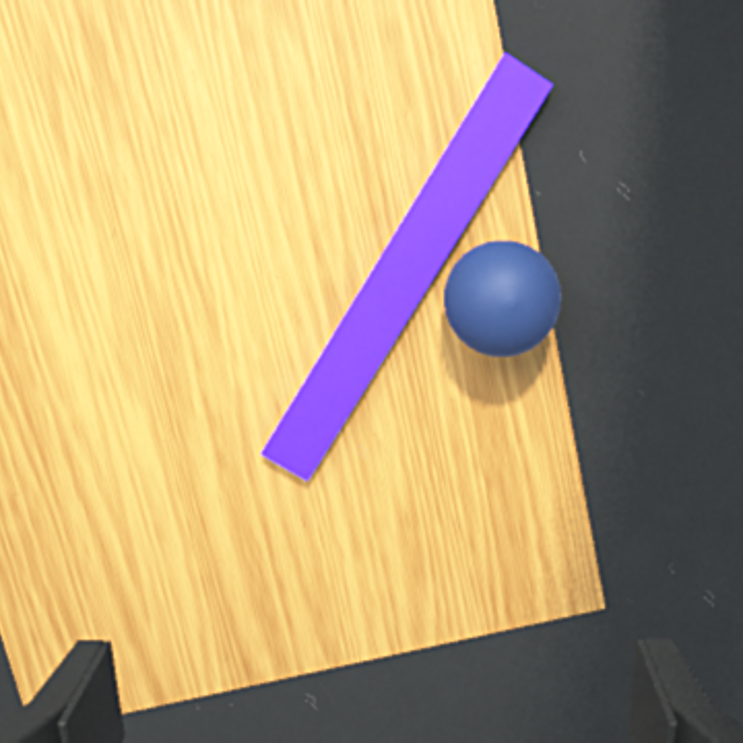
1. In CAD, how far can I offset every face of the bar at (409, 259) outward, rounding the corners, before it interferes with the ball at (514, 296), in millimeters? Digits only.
10
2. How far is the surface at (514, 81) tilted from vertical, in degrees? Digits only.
90
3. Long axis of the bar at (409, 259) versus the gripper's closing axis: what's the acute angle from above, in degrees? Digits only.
58
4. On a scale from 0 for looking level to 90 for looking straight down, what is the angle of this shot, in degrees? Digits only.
81
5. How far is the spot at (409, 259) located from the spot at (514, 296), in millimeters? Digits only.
75
